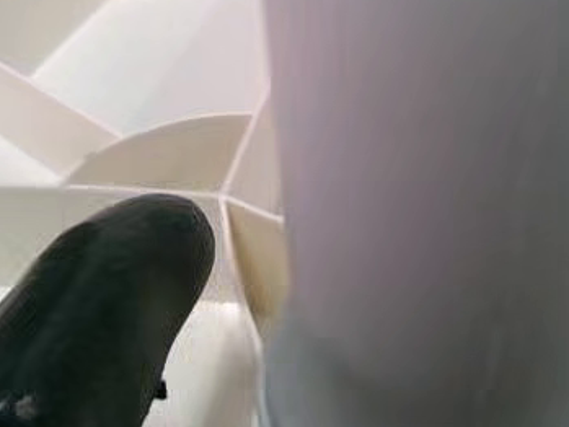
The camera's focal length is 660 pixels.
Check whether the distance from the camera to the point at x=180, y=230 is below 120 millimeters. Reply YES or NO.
YES.
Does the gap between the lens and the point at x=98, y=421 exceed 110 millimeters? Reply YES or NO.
NO.
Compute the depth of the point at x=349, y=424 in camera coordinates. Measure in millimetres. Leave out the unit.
71
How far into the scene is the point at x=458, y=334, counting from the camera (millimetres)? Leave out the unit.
59
